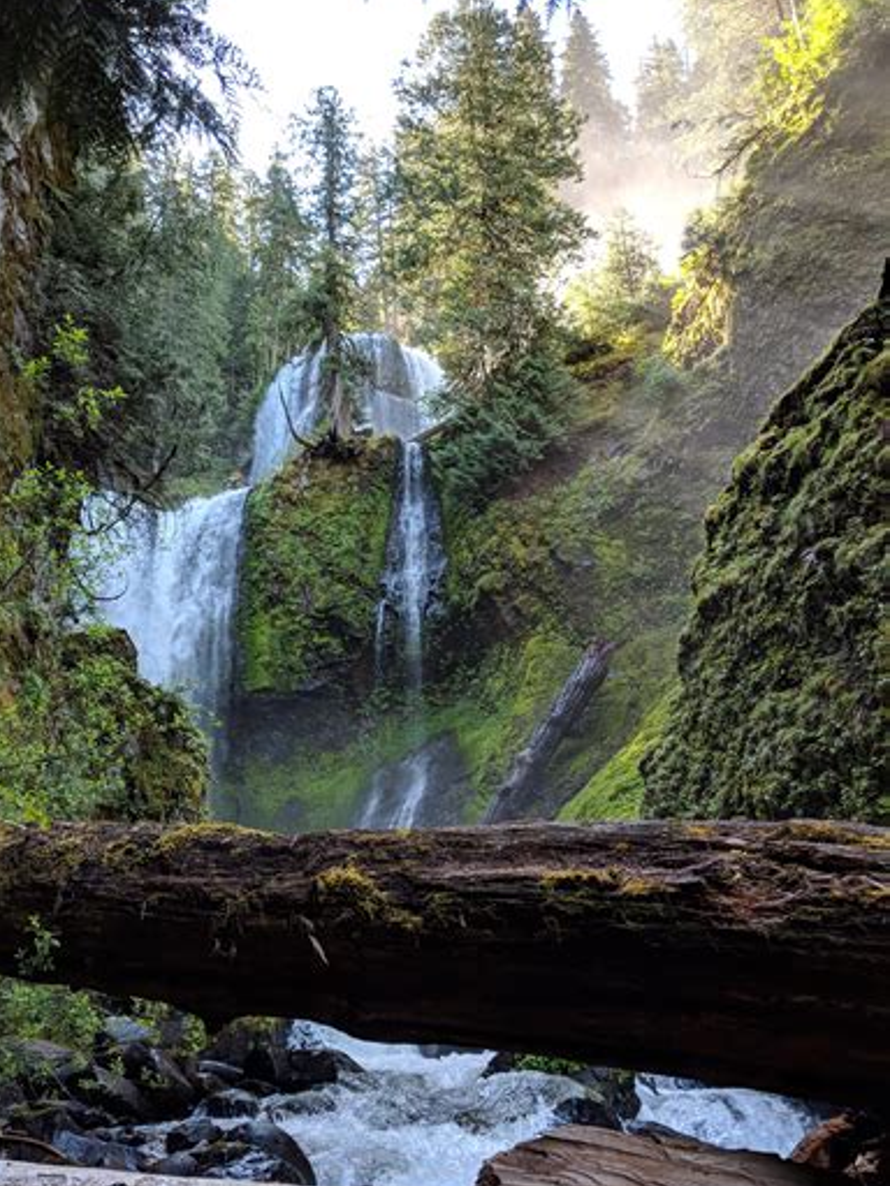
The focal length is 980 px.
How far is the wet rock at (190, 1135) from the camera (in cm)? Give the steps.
Edge pixels: (165, 1147), (218, 1126)
Real size ≈ 39.2 cm
Size in pixels = √((218 − 165)² + (1147 − 1126)²) = 57 px
Distance from the camera = focal length × real size / size in pixels = 980 × 39.2 / 57 = 674.0 cm
